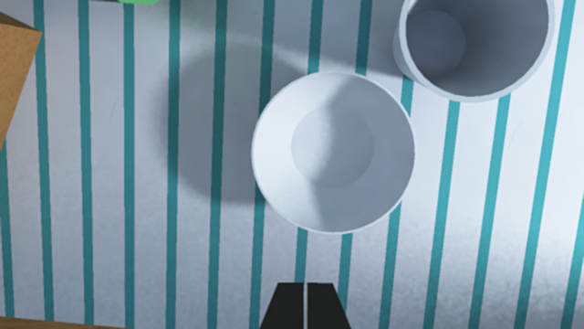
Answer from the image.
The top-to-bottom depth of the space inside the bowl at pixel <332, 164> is 3.9 centimeters.
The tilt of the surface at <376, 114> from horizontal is 51°.
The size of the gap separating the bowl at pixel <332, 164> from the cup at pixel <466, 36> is 1.4 centimeters.
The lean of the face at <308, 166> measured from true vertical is 90°.
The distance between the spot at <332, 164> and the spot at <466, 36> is 12.5 centimeters.
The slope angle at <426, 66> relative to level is 0°.
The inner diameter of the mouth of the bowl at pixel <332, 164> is 10.1 centimeters.
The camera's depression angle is 80°.
